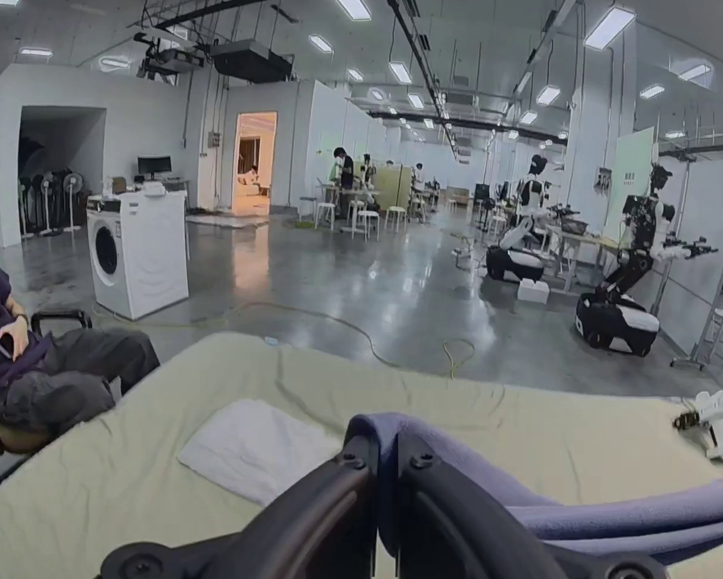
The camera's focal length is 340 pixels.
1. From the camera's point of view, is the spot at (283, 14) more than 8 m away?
no
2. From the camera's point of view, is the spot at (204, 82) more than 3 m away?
yes
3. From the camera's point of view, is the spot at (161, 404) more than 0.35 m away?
yes
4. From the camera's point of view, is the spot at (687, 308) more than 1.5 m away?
yes
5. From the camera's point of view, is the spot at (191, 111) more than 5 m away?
yes
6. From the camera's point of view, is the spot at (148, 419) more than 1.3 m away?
no
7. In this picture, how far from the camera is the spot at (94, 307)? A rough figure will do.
2.1 m
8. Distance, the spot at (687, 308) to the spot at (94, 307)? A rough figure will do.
4.9 m
